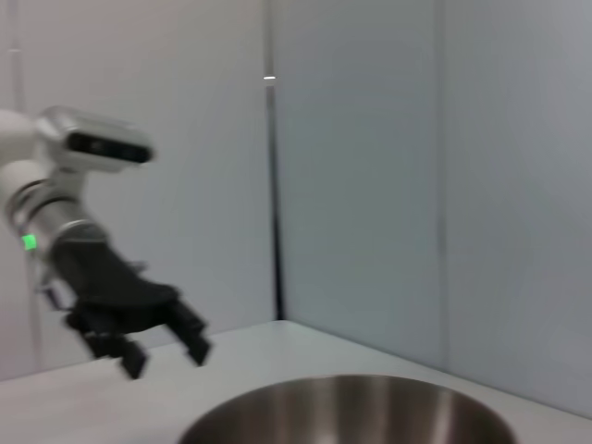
Which sits closer to the camera, the spot at [400, 129] or the spot at [554, 177], in this frame? Answer in a sentence. Of the spot at [400, 129] and the spot at [554, 177], the one in front from the camera's view is the spot at [554, 177].
Which sits closer to the camera, the spot at [338, 279] or the spot at [397, 365], in this frame? Answer in a sentence. Of the spot at [338, 279] and the spot at [397, 365], the one in front from the camera's view is the spot at [397, 365].
Which sits closer to the camera, the spot at [499, 145] or the spot at [125, 391], in this frame? Answer in a sentence. Of the spot at [499, 145] and the spot at [125, 391], the one in front from the camera's view is the spot at [499, 145].
Depth estimate for the spot at [417, 290], please. Answer in a sentence. The distance between the lens and the spot at [417, 290] is 30 inches.
